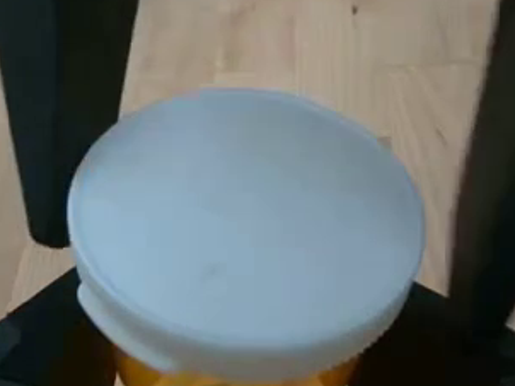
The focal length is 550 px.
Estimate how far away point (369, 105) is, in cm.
28.8
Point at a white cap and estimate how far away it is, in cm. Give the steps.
Position in the image: (246, 209)
Opposite edges: (68, 217), (420, 252)
Span in the image = sqrt((420 - 68)^2 + (252 - 217)^2) = 354 px
Physical span ≈ 4.3 cm
Distance from the camera = focal length * physical span / span in the image = 550 * 4.3 / 354 = 6.7 cm
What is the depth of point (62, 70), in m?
0.07
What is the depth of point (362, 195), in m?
0.07
